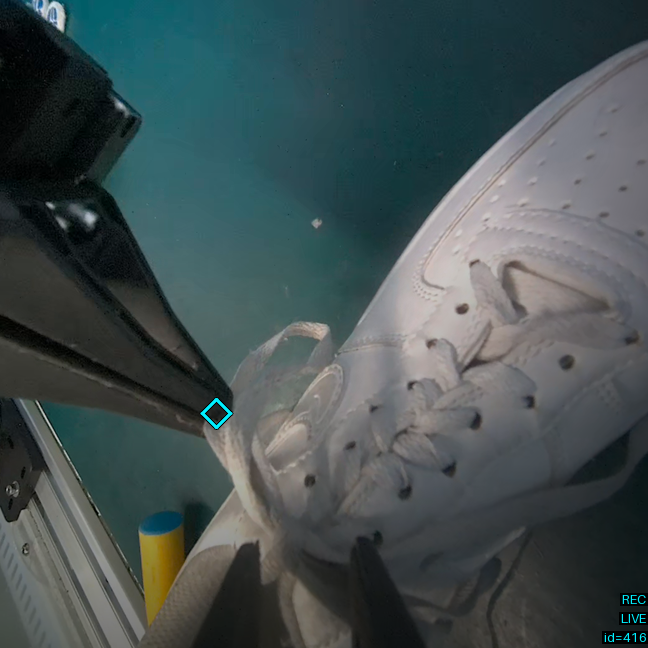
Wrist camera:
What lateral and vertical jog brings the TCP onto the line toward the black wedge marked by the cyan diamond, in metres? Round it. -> left 0.02 and up 0.01
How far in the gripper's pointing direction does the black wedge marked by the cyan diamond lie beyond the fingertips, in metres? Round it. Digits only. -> 0.04
